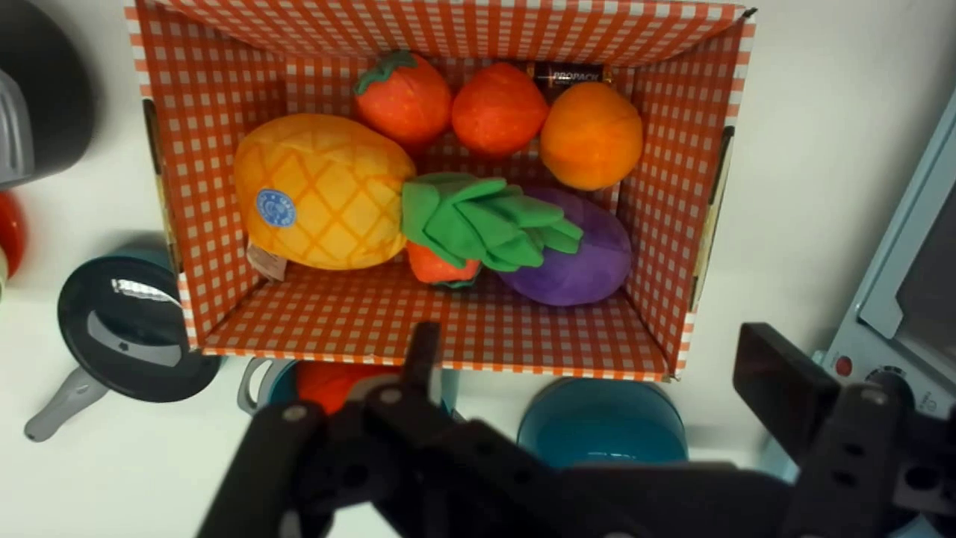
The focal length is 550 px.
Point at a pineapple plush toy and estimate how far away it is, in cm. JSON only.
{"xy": [326, 190], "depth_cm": 26.4}
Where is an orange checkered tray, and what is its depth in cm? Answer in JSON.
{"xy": [480, 334], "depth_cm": 30.6}
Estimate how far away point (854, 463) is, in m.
0.088
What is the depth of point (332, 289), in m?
0.336
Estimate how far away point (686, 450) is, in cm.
36.9
